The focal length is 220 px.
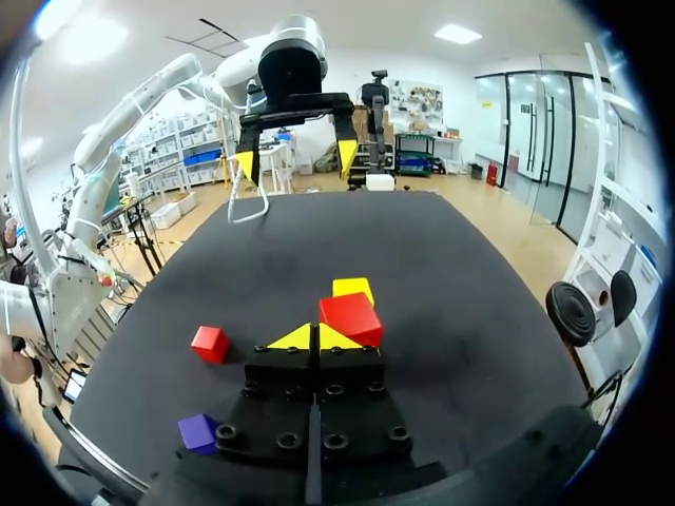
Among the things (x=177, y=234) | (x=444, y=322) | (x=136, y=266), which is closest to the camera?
(x=444, y=322)

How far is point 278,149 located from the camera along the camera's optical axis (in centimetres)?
223.9

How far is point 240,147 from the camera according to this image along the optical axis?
0.213 m

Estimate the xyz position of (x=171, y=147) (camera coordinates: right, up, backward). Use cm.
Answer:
(-334.8, 216.7, -373.6)

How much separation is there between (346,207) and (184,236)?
2.339 metres

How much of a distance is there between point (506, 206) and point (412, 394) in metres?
3.580

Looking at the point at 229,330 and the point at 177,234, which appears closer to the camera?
the point at 229,330

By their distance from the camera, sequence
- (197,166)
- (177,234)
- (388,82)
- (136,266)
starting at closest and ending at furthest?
1. (136,266)
2. (177,234)
3. (388,82)
4. (197,166)

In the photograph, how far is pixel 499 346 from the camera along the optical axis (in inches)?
7.25

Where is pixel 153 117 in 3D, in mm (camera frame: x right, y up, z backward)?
(-3861, 2909, -3330)

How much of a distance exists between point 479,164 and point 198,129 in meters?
6.004

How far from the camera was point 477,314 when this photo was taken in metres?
0.233

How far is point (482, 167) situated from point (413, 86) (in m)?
2.218

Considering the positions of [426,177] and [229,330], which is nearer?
[229,330]

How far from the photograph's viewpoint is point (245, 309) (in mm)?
278

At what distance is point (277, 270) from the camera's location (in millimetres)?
349

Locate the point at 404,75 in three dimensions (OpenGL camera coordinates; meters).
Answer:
(1.575, 3.292, -3.175)

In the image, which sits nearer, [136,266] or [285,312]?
[285,312]

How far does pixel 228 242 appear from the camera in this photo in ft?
1.428

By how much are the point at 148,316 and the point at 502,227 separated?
2.898 m

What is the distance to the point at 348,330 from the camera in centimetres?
11.1

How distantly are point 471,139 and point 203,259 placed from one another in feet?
17.348

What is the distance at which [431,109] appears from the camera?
137.11 inches
